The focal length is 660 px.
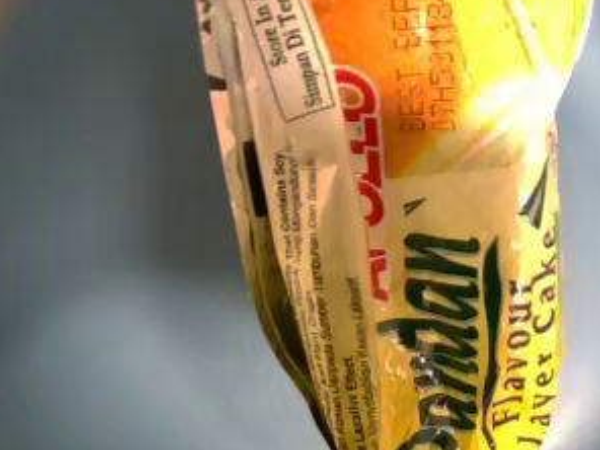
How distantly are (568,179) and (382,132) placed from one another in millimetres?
98

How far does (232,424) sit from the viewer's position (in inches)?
6.96

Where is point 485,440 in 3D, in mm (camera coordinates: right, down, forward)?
(30, 35, 102)

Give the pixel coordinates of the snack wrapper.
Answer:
(412, 169)

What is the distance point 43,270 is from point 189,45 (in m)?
0.07

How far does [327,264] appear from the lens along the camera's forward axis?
0.08 metres

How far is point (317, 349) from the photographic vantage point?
0.09 m

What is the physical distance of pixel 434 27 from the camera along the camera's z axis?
9.1cm

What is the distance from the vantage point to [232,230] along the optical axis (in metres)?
0.18

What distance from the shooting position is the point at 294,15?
8.4 centimetres

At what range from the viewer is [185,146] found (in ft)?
0.59

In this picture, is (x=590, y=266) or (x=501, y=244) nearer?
(x=501, y=244)

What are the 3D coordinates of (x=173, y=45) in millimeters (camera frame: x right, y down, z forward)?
(-33, -47, 182)

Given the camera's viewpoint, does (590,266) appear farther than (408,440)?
Yes

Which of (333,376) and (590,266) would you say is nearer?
(333,376)

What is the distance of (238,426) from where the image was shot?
0.579 ft

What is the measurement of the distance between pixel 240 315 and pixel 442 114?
0.331 ft

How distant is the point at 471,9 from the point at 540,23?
11mm
